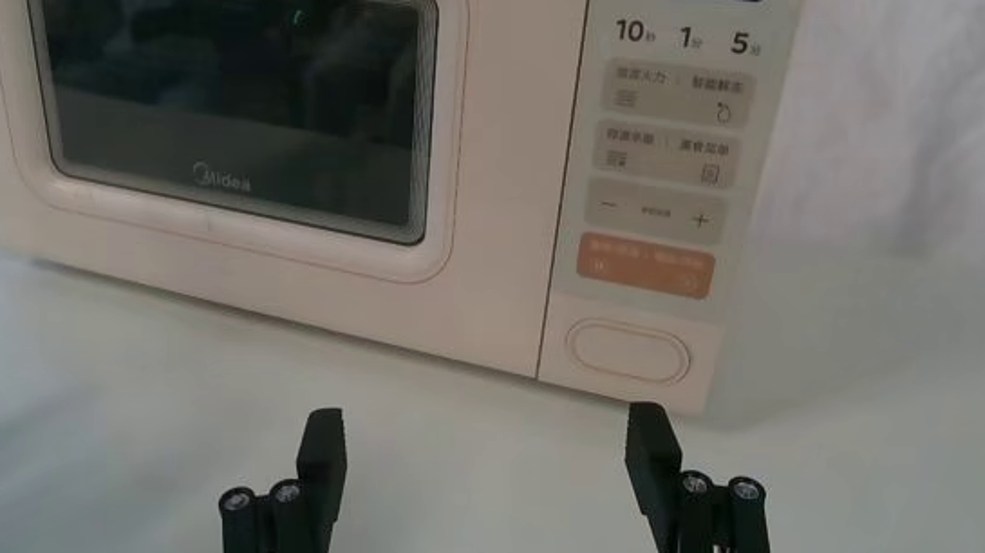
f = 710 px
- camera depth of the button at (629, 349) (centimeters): 33.1
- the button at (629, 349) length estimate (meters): 0.055
